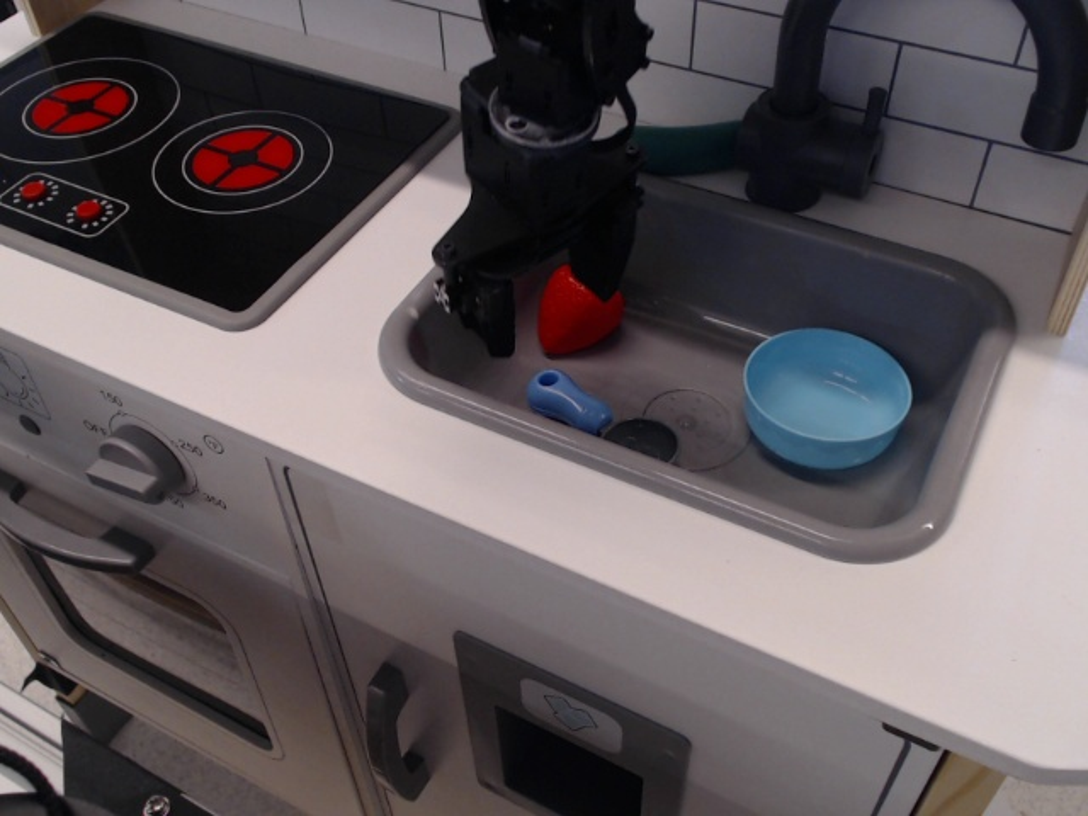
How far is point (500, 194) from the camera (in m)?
0.401
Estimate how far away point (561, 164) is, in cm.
37.7
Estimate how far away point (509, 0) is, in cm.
35.1
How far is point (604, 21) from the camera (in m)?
0.325
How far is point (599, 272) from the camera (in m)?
0.454
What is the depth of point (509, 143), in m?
0.363
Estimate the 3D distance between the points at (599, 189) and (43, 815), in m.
0.283
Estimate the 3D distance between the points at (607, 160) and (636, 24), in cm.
7.7
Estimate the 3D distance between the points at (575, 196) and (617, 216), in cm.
3.5
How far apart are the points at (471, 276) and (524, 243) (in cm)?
3.1
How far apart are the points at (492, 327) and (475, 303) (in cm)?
1.3
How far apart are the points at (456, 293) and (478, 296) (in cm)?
0.9
